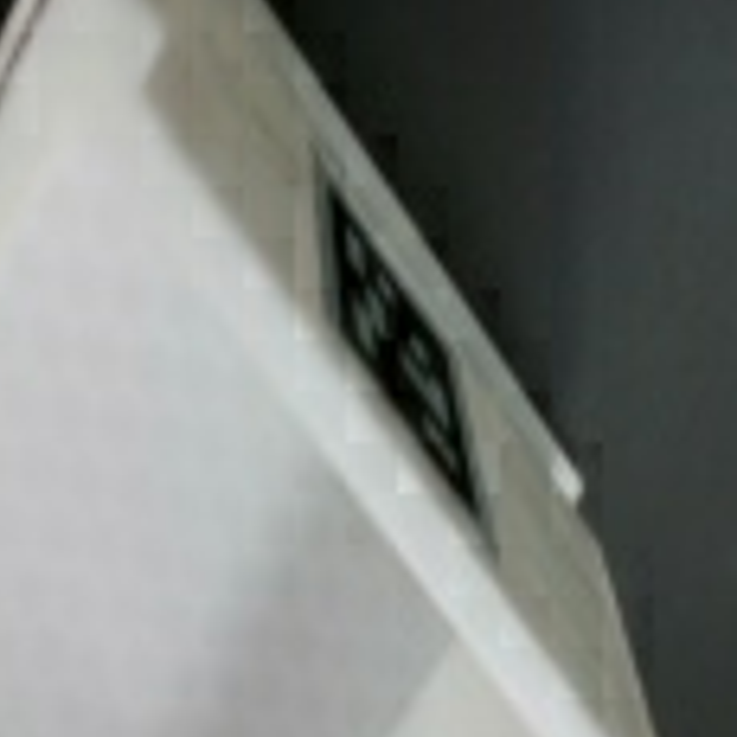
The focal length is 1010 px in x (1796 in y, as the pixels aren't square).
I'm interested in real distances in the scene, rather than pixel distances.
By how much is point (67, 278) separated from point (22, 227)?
1.91 inches

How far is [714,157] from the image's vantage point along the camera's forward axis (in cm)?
13.9

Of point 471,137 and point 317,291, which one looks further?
point 471,137

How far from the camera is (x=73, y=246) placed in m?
0.13

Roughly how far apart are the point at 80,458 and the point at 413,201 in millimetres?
50

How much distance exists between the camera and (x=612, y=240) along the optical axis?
0.14m

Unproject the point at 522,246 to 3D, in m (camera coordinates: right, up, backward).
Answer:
(0.021, 0.009, -0.139)

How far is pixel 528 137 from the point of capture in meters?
0.14

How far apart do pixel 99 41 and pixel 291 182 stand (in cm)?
3.0

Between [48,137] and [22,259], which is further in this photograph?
[22,259]

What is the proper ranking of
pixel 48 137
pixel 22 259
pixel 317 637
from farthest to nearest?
pixel 317 637 > pixel 22 259 > pixel 48 137

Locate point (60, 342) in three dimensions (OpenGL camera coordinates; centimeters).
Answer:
(-4.1, 0.2, -13.4)

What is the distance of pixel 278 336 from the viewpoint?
93 mm

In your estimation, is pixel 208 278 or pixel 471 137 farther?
pixel 471 137

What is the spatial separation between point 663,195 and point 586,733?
51 millimetres

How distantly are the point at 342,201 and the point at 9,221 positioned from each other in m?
0.04

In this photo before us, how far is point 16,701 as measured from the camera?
0.490ft

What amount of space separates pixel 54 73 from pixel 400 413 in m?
0.04

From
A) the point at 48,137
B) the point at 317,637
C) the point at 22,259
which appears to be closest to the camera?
the point at 48,137

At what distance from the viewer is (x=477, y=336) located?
13.9 cm

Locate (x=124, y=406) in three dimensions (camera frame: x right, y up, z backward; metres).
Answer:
(-0.033, -0.003, -0.138)

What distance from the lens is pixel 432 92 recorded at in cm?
13.2

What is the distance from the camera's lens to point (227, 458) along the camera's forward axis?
0.14 m
